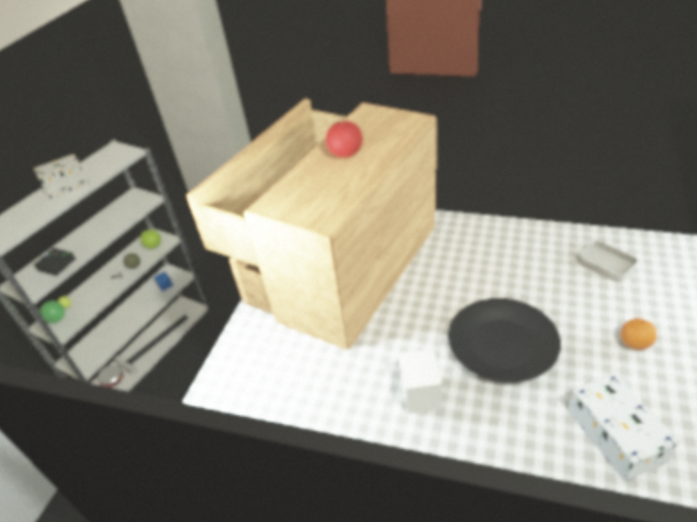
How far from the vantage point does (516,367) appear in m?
1.055

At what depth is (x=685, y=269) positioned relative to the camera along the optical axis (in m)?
1.202

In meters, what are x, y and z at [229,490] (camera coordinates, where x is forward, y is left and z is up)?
(0.627, 0.132, -0.255)

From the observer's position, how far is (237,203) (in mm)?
1195

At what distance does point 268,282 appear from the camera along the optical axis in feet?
3.669

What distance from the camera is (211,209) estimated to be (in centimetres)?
108.8

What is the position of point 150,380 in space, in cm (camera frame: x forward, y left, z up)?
(212.5, 73.7, -44.5)

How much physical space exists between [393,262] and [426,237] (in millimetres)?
186

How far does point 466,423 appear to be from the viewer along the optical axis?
98.5cm

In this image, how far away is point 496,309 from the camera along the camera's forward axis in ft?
3.797

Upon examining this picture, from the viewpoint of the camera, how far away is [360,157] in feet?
3.634

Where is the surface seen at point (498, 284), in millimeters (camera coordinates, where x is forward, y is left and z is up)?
(1227, -327, -50)

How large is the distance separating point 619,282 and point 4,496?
1.740 meters

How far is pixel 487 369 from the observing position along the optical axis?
1052 millimetres

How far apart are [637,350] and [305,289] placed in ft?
2.075

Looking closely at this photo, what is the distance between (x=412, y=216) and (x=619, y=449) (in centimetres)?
60.9

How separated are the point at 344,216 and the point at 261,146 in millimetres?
351
